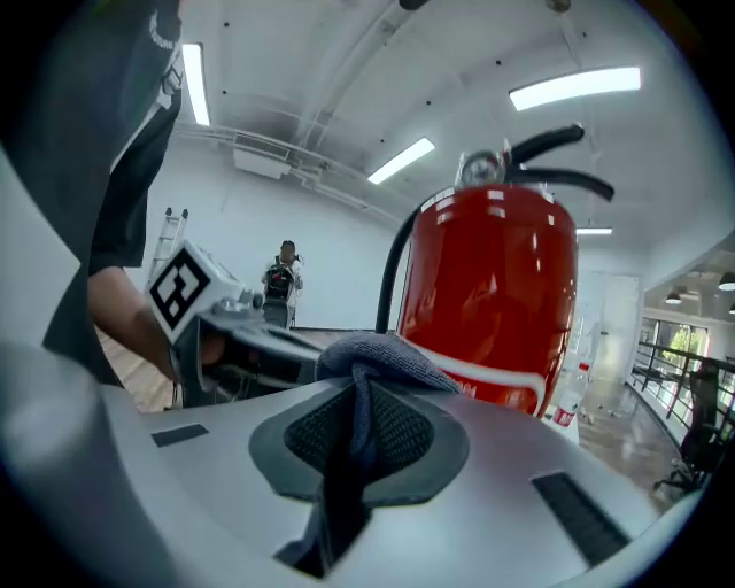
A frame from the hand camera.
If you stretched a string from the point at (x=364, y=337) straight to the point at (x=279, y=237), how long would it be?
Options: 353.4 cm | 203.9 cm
353.4 cm
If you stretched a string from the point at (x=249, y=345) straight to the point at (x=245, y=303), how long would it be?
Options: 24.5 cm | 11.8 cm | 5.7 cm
5.7 cm
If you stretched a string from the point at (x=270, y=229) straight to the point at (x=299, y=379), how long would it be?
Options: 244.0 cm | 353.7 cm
353.7 cm
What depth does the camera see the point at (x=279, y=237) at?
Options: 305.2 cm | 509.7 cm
305.2 cm
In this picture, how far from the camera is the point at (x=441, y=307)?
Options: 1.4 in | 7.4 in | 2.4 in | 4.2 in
4.2 in
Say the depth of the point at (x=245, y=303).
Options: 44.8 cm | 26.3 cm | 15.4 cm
15.4 cm
